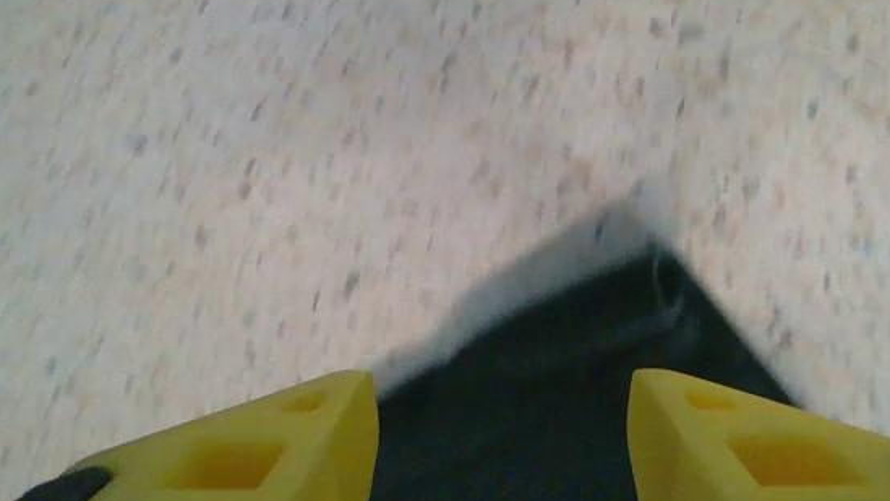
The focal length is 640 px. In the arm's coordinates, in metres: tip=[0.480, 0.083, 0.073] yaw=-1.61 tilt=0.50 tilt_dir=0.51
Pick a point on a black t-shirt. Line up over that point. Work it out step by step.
Black t-shirt: at (587, 339)
Going straight down, the gripper lands at: (566, 307)
Offset right in the picture ≈ 0.005 m
Offset up in the picture ≈ -0.007 m
Picture right, in the arm's axes = (cos(yaw), sin(yaw)) = (cos(-1.61), sin(-1.61)) = (-0.039, -0.999)
Picture up, in the arm's axes = (-sin(yaw), cos(yaw)) = (0.999, -0.039)
Move = offset right × picture right + offset up × picture up = 0.005 × (-0.039, -0.999) + (-0.007) × (0.999, -0.039) = (-0.007, -0.005) m
New position = tip + move = (0.480, 0.083) + (-0.007, -0.005) = (0.473, 0.078) m
Length of the move = √((-0.007)² + (-0.005)²) = 0.009 m
Lined up before the move (within 0.02 m)? 0.009 < 0.02, so yes
